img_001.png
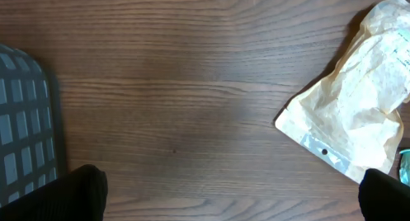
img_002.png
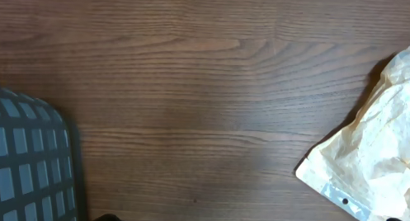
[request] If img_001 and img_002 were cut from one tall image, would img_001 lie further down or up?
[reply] down
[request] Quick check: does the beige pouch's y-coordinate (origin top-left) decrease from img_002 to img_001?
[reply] yes
